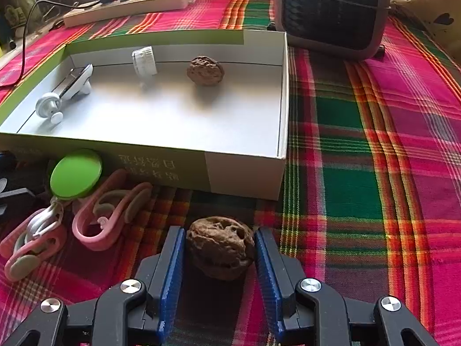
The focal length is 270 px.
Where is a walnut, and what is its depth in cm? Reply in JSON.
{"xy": [221, 247], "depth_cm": 10.6}
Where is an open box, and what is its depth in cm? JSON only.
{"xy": [245, 175], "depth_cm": 13.1}
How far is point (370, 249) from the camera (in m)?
0.121
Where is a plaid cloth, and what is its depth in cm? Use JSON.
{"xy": [417, 179], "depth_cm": 14.4}
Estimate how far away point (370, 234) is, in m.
0.126
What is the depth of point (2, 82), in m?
0.300
